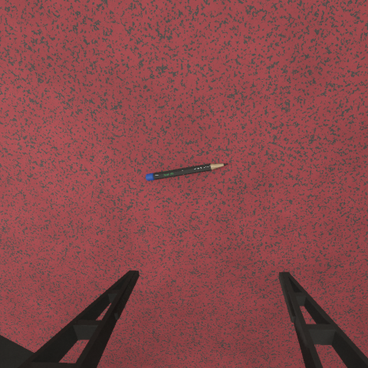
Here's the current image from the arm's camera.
Question: To line the hand up with the pencil, how far left or right, and how far up or down? Report lengths in centimetres.
Answer: 3.4 left; 2.1 up

Question: Forward gap along the approach axis between gripper tips and the pencil? Report lengths in centimetres. Leave out the unit.
Answer: 12.0

